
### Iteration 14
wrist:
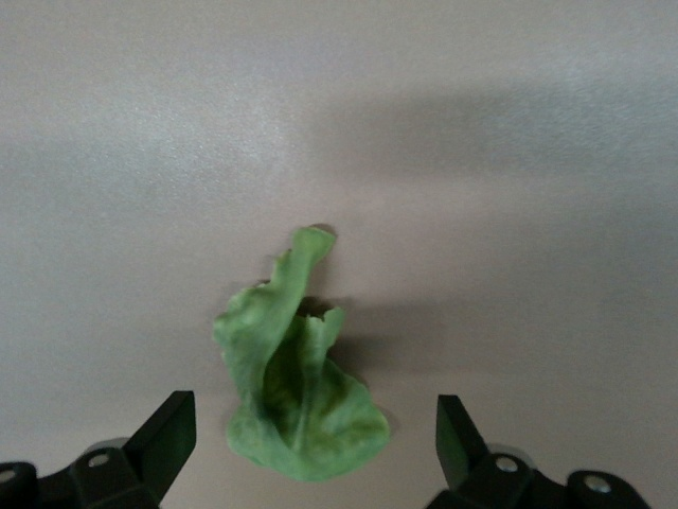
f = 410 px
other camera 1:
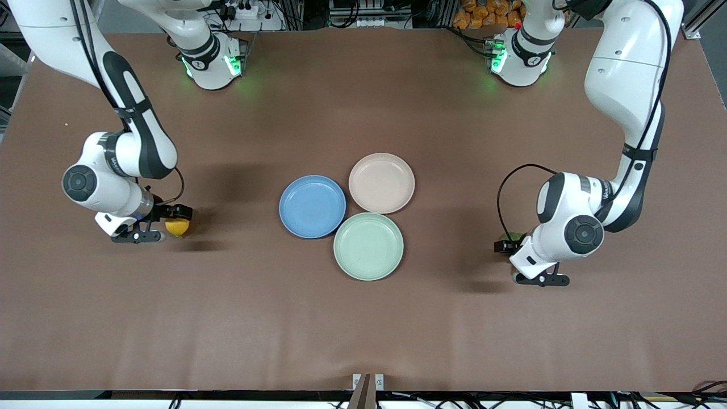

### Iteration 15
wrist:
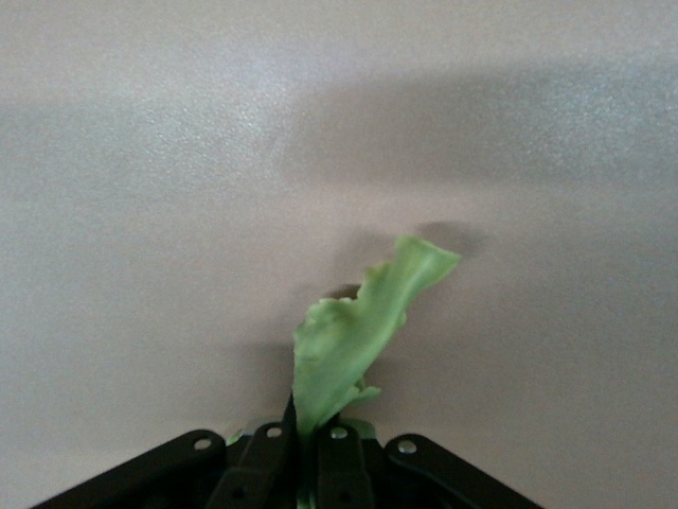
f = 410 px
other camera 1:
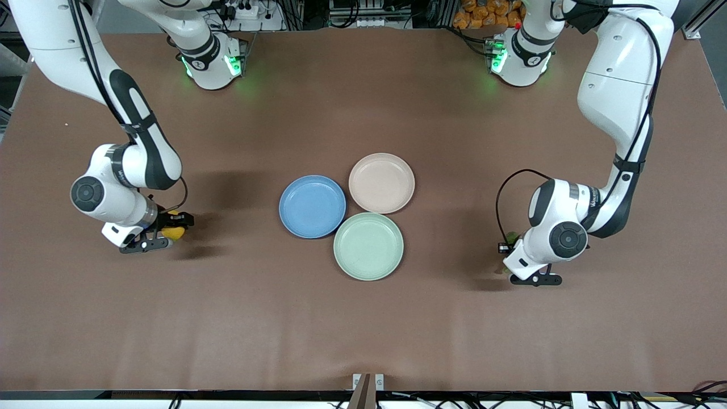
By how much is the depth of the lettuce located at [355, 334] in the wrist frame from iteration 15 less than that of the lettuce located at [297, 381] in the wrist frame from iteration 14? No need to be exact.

2 in

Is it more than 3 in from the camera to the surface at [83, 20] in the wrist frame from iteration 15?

Yes

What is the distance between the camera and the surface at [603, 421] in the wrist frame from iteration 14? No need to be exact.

About 8 in

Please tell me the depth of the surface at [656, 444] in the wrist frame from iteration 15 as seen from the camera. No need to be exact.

About 6 in

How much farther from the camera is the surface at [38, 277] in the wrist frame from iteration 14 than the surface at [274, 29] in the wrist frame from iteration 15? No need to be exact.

3 in

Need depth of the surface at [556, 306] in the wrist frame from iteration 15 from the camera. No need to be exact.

About 5 in

